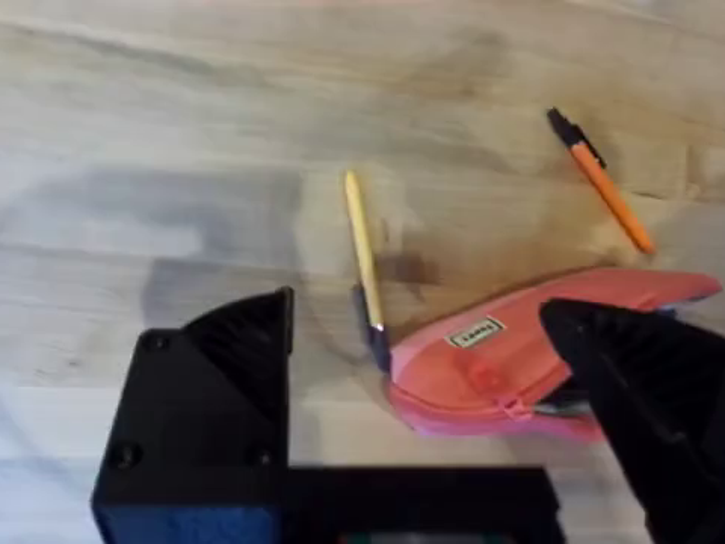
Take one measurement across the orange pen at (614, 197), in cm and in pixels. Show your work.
Physical size: about 14.1 cm
Opposite edges: (552, 109), (653, 251)
Size in pixels = sqrt((653 - 552)^2 + (251 - 109)^2) = 174 px
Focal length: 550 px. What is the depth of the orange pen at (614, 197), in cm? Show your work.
Distance = focal length * physical size / size in pixels = 550 * 14.1 / 174 = 44.6 cm
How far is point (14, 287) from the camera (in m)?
0.366
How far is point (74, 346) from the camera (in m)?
0.371
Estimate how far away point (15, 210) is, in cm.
36.9
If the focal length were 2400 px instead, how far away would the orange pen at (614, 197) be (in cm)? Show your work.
Distance = focal length * physical size / size in pixels = 2400 * 14.1 / 174 = 194.5 cm
